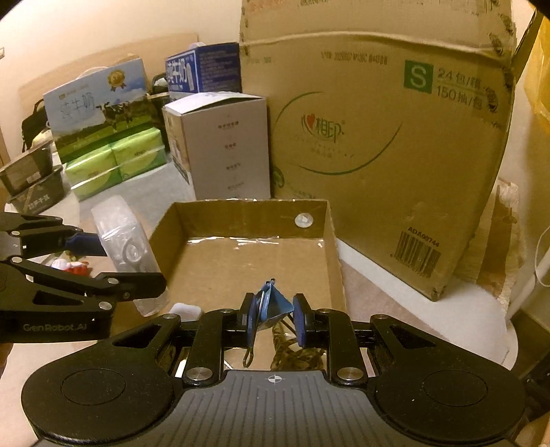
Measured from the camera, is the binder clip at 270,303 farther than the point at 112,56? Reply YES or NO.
NO.
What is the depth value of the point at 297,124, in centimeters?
Estimated at 32.1 cm.
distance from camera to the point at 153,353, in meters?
About 0.062 m.
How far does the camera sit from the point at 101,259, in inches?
Depth: 13.5 in.
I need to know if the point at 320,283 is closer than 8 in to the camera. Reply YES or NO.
NO.
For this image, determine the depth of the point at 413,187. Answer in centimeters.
Roughly 22.9 cm from the viewpoint.
